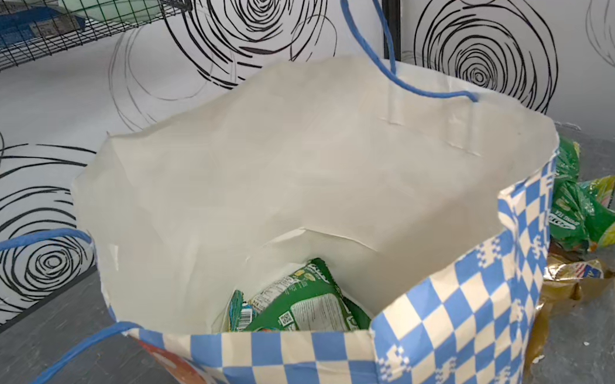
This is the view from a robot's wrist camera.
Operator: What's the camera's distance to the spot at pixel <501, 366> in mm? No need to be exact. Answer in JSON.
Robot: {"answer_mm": 187}
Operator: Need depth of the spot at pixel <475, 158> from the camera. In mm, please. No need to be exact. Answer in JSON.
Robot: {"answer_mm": 290}
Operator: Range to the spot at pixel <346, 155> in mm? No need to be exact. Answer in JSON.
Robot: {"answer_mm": 377}
